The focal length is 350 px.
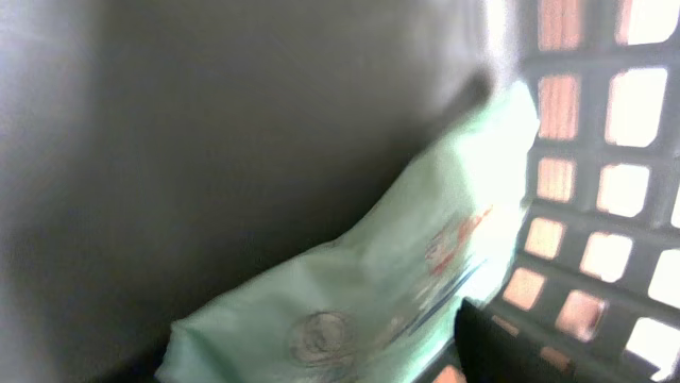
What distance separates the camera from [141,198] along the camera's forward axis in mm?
70

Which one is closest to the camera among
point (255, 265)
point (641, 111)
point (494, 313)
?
point (255, 265)

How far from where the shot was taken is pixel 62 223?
0.208 feet

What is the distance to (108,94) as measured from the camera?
0.206 feet

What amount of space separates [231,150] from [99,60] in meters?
0.029

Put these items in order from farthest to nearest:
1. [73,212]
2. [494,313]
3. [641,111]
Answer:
[494,313] > [641,111] > [73,212]

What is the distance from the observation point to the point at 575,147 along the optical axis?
0.132 m

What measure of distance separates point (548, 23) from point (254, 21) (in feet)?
0.337

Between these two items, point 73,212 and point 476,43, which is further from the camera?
point 476,43

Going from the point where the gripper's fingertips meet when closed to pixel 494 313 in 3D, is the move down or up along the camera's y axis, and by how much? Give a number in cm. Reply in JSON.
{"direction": "down", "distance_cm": 2.0}

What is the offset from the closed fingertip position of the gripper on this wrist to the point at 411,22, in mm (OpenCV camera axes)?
(21, -83, 6)

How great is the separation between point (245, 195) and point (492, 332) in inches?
2.47

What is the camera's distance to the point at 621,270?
135 mm

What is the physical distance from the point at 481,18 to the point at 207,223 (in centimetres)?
11.2

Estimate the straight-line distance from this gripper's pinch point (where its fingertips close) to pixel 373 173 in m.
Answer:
0.042

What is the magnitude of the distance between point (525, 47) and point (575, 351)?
4.63 inches

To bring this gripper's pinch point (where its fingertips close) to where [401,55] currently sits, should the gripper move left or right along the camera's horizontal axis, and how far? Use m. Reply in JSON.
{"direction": "right", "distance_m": 0.018}

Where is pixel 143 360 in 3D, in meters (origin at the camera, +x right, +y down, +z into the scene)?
(-0.036, 0.030, 0.062)

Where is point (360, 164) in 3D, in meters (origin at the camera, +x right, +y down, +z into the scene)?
(0.005, -0.008, 0.103)

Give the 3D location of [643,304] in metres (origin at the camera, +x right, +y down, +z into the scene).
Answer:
(0.115, 0.043, 0.130)

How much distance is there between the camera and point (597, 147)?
0.415 ft

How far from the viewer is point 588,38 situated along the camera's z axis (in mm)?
114

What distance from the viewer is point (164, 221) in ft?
0.242

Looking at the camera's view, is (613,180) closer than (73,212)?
No

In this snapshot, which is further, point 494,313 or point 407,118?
point 494,313

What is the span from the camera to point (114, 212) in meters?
0.068

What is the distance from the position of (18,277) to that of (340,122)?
0.246 feet
